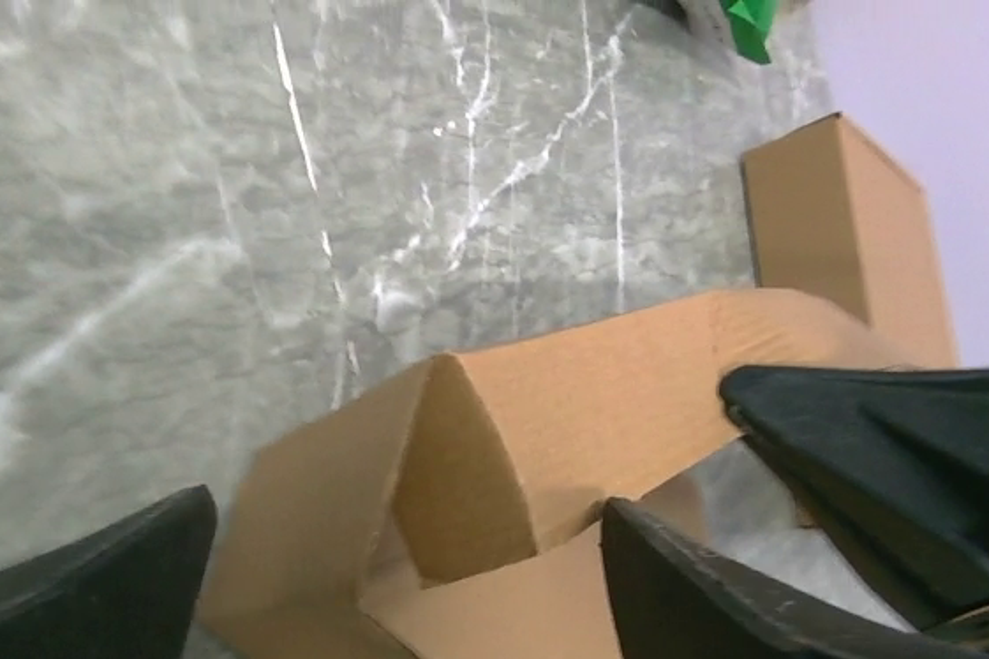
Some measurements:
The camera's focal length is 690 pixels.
The straight-line distance between the gripper tips and the cardboard box near x=490, y=644 is 0.131 m.
